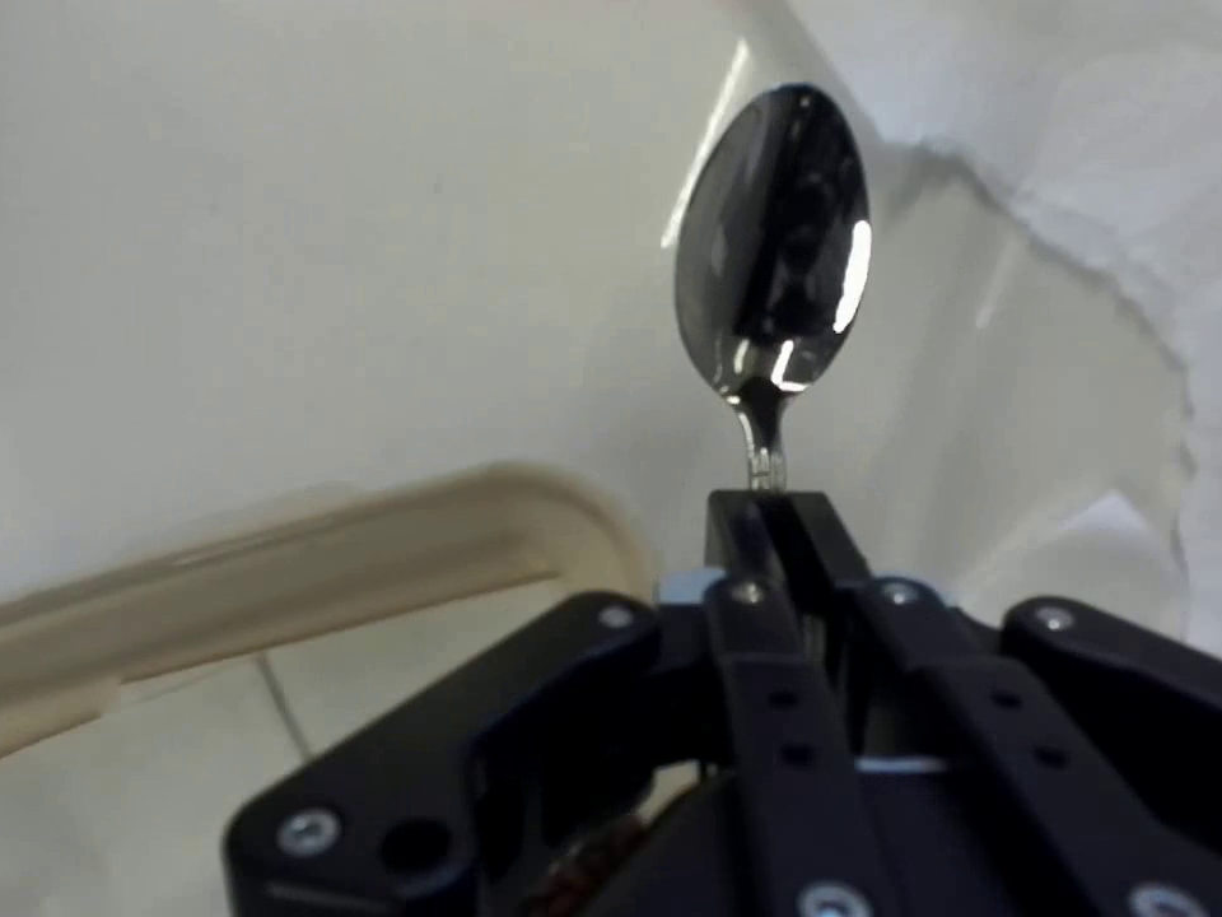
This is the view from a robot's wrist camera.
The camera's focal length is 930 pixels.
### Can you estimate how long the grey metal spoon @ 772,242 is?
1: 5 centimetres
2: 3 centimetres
1

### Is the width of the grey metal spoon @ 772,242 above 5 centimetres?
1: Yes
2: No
2

